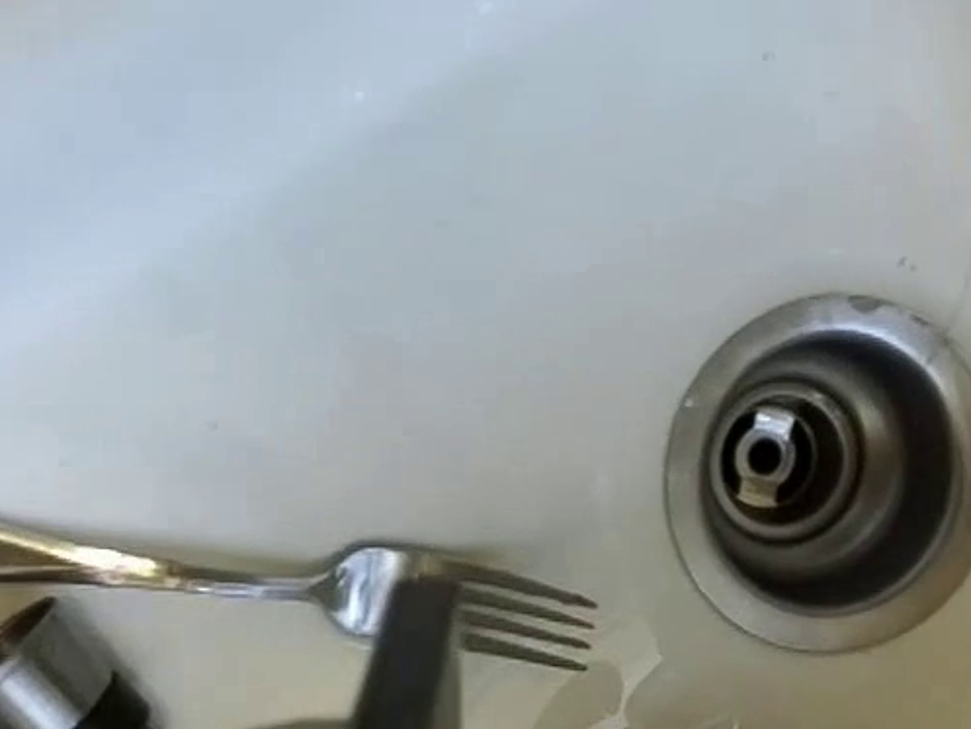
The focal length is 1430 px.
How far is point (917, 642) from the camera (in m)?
0.458
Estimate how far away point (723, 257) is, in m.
0.424
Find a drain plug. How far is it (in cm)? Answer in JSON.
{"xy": [833, 430], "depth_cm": 45.2}
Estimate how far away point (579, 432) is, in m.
0.422
